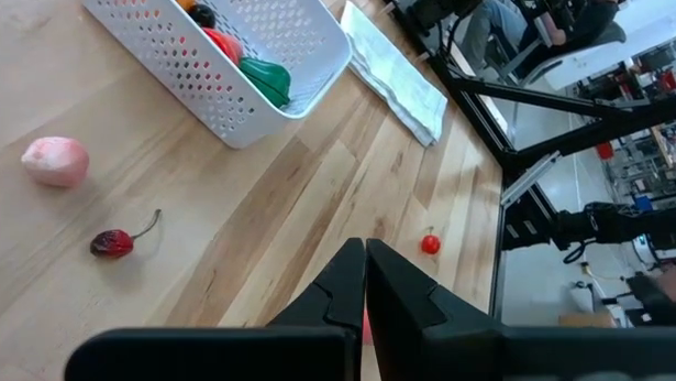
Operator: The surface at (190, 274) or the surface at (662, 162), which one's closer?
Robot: The surface at (190, 274)
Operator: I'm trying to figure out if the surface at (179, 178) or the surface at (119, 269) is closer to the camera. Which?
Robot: The surface at (119, 269)
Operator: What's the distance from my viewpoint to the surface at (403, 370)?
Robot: 6.7 cm
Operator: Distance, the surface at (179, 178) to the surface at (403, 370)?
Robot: 25.5 cm
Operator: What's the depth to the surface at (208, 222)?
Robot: 28.2 cm
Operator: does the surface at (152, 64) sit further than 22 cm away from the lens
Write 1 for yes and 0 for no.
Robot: 1
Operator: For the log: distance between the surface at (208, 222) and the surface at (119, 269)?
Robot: 7.0 cm
